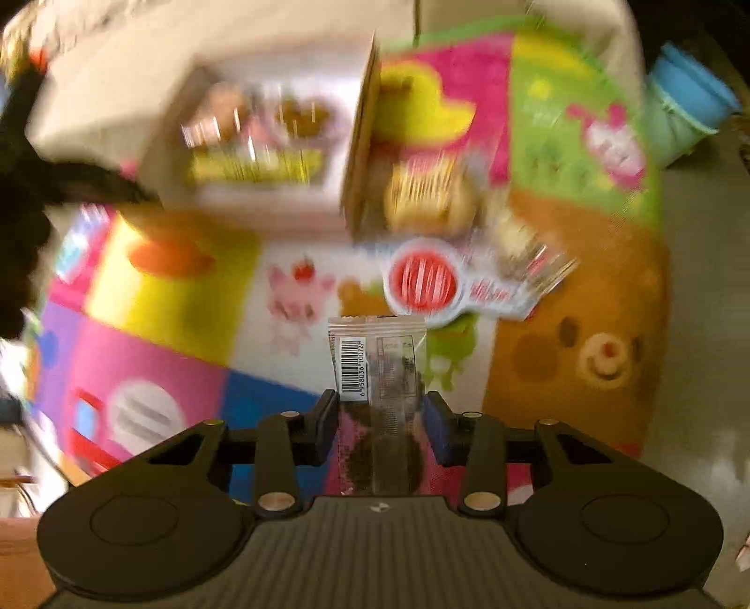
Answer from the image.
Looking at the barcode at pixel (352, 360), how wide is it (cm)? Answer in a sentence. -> It's about 1 centimetre across.
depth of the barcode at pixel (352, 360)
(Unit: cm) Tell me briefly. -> Looks like 13 centimetres.
